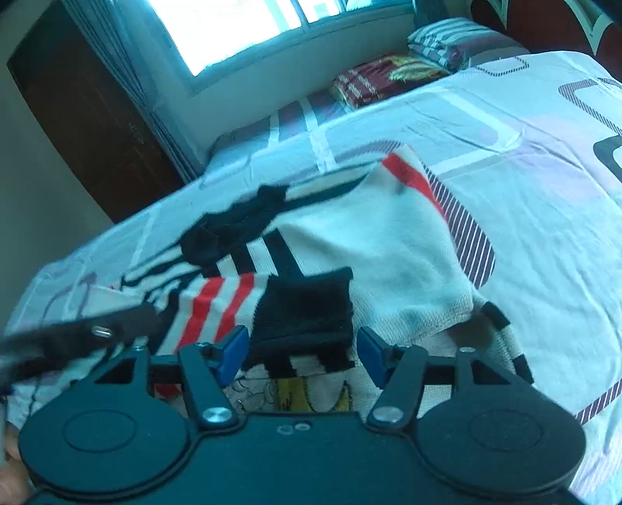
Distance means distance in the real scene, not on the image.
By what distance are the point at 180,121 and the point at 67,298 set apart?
1.570 meters

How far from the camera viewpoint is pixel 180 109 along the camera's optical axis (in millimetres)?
1582

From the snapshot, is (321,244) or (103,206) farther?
(103,206)

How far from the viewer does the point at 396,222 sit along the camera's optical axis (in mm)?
233

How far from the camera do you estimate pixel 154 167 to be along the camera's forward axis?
1.856m

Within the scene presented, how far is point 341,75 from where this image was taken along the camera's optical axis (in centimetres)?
132.2

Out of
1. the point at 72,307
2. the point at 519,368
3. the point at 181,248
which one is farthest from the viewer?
the point at 72,307

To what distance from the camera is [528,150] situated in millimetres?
236

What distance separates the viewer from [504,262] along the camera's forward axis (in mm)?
180

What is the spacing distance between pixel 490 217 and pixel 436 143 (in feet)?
0.471

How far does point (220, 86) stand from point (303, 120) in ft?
2.242

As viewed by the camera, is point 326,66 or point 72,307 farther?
point 326,66

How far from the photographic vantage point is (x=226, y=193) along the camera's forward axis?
0.427 meters

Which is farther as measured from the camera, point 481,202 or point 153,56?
point 153,56

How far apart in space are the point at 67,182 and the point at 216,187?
2.290m

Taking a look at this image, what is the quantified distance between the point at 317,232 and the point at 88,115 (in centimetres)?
227.9

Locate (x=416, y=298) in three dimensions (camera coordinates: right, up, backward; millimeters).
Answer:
(73, -23, -184)

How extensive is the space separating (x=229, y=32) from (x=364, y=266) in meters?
2.058

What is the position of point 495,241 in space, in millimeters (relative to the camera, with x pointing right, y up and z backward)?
(149, 18, -194)

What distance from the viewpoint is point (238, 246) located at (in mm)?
311

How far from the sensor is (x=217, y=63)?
148.1 centimetres

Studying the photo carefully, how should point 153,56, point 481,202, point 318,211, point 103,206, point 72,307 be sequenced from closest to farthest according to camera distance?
point 481,202 < point 318,211 < point 72,307 < point 153,56 < point 103,206

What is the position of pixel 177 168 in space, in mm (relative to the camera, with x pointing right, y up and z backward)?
(-895, 661, -1762)
